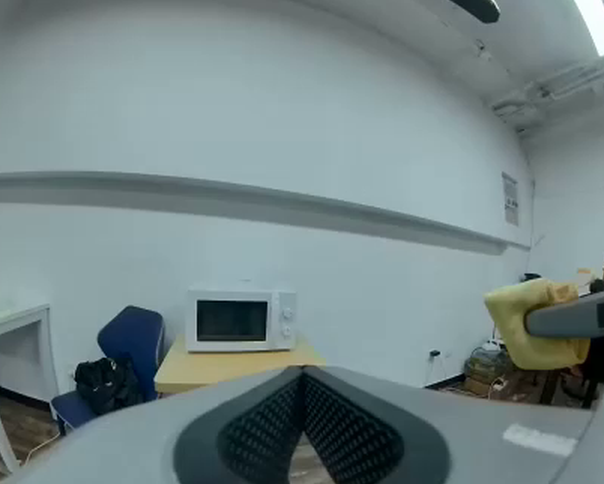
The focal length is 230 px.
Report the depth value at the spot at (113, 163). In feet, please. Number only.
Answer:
3.1
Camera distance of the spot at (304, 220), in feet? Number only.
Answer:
4.6
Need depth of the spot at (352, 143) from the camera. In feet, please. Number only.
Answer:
4.5
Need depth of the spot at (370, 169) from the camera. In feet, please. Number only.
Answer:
4.6
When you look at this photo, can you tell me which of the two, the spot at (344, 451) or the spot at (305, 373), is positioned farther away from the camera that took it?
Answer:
spot at (305, 373)
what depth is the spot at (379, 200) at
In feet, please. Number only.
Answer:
4.7
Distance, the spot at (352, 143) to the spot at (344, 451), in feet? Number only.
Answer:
5.0
